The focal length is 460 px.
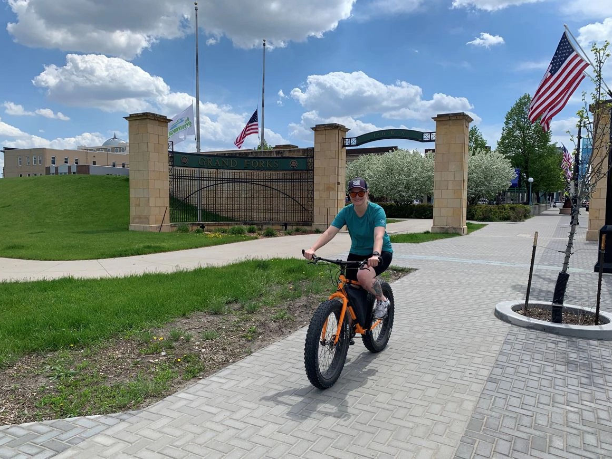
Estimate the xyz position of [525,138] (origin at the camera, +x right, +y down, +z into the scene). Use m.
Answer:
(23.44, -9.73, 49.08)

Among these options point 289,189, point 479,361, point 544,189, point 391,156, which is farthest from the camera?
point 544,189

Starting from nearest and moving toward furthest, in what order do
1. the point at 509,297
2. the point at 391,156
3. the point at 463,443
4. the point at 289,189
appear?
the point at 463,443 → the point at 509,297 → the point at 289,189 → the point at 391,156

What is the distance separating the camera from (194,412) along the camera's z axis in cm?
344

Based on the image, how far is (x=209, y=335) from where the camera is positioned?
202 inches

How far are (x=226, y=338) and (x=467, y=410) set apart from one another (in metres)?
2.74

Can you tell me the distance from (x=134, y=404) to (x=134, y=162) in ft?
52.3

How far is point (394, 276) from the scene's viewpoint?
30.8 feet

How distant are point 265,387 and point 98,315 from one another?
266cm

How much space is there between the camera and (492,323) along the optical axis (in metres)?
5.94

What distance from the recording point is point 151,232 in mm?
17244

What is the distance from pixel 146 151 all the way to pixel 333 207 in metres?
7.99

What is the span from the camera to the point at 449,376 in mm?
4174

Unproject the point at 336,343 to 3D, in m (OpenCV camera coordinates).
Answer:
(0.27, 0.99, 3.99)

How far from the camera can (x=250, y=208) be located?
22989 millimetres

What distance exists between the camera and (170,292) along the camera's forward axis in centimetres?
685

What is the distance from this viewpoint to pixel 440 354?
4.77 meters

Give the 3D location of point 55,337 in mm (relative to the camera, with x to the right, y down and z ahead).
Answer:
(-2584, 1119, 4747)

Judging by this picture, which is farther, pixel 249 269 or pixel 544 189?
pixel 544 189

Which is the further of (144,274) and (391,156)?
(391,156)

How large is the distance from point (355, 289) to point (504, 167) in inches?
1484

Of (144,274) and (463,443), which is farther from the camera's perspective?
(144,274)

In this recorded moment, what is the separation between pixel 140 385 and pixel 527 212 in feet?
126
